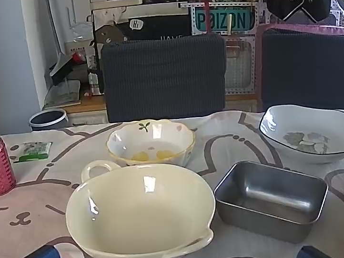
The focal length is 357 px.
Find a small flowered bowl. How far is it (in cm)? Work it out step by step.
Position in the image: (151, 144)
Endpoints: (107, 142), (194, 143)
Apparent size = √((194 − 107)² + (143 − 142)²) = 87 px
Real size ≈ 14.9 cm
Distance from the camera = focal length × real size ÷ apparent size = 357 × 14.9 ÷ 87 = 61.1 cm
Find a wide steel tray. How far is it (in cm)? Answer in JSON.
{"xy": [270, 200], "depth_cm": 49.7}
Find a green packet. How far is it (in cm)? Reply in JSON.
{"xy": [31, 150], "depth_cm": 66.9}
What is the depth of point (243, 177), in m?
0.506
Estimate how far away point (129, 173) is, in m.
0.480
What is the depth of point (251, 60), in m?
2.144
